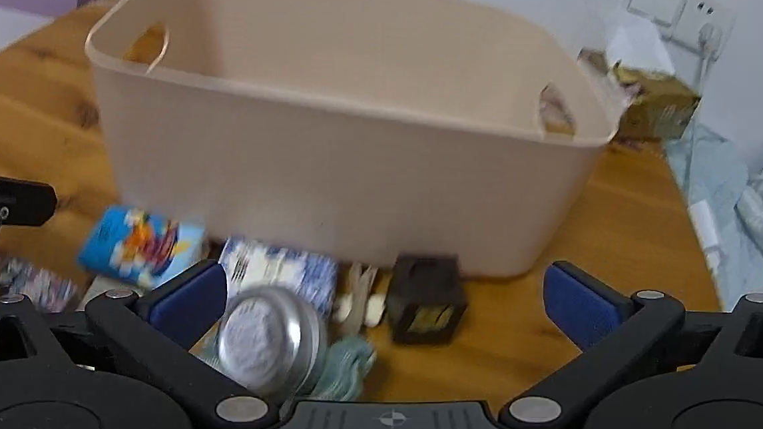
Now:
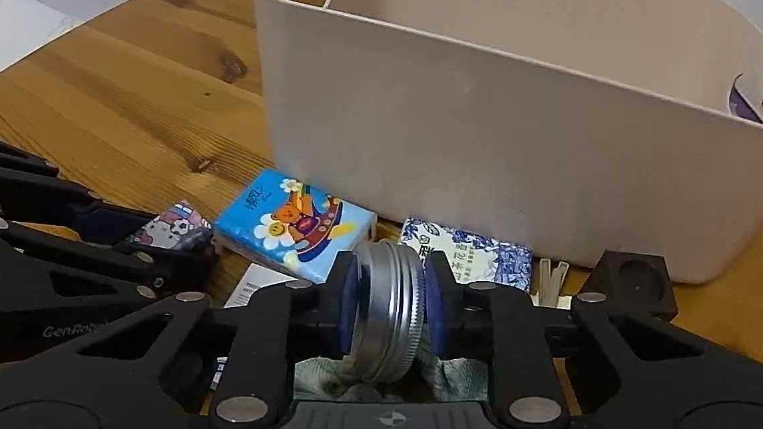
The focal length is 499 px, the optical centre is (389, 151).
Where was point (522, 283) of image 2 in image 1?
[326, 288]
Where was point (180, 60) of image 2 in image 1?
[42, 109]
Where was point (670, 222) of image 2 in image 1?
[458, 225]
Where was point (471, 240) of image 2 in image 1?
[283, 253]
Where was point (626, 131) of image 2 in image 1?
[392, 151]
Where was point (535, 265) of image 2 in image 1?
[345, 271]
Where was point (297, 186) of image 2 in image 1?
[139, 216]
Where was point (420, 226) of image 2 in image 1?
[239, 244]
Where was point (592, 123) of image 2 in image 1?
[361, 146]
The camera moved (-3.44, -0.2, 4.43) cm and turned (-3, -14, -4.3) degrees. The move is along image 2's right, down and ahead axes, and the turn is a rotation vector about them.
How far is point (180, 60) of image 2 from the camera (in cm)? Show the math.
In image 1: (42, 109)
Lens distortion: too large to triangulate
Depth by eye: about 37.5 cm
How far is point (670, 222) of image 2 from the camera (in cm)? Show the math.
In image 1: (458, 225)
Lens distortion: too large to triangulate
Depth by eye: about 20.6 cm
